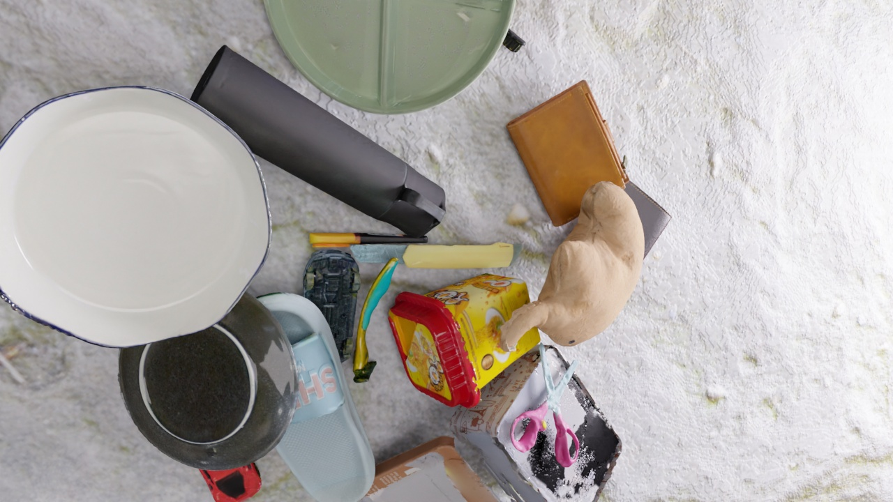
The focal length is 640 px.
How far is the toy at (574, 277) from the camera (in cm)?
66.0
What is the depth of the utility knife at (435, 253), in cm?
67.0
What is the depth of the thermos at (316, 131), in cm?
58.0
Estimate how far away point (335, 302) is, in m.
0.62
